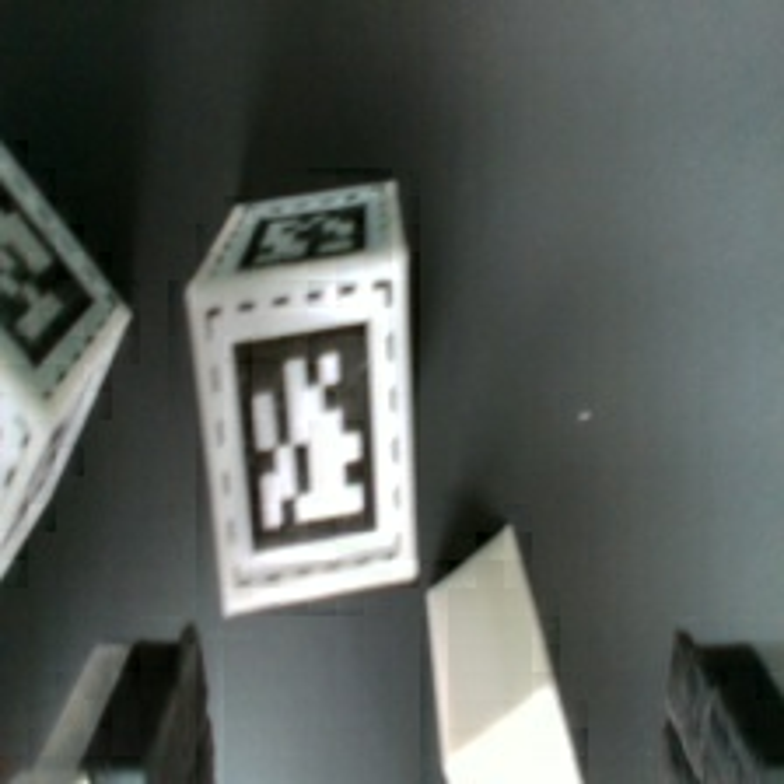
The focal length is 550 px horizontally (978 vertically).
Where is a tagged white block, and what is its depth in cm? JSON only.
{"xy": [299, 313], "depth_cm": 8.0}
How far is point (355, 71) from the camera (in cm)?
10.2
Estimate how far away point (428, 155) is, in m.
0.106
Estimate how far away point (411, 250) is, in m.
0.109
